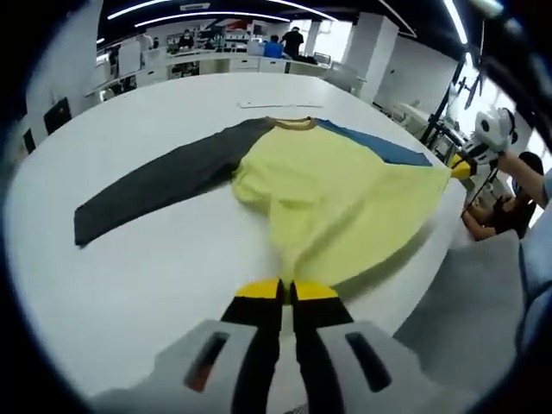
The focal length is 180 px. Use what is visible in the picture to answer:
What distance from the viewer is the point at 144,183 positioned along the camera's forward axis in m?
0.219

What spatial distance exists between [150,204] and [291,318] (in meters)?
0.223

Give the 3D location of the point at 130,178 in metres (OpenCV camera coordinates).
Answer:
(-0.255, -0.040, 0.219)

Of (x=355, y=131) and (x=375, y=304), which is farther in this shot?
(x=355, y=131)

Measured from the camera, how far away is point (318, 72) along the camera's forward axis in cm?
244.9

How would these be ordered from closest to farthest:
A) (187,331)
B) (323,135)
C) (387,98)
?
(187,331) < (323,135) < (387,98)

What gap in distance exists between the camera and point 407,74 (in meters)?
3.026

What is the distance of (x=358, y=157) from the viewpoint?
36.1cm

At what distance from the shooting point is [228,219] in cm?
21.2

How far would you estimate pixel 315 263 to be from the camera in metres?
0.140

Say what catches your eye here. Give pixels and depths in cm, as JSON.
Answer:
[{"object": "shirt", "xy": [332, 185], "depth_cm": 27.3}, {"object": "white table", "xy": [155, 250], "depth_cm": 16.5}]

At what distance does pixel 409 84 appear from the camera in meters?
3.139

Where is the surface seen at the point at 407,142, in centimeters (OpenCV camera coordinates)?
(47.5, -22.9, 55.7)

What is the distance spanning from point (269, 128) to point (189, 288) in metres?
0.336

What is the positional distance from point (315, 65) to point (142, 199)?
10.075ft

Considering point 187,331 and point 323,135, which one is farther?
point 323,135

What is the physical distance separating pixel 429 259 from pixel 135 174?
0.514 m

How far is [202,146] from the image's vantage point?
0.975 feet
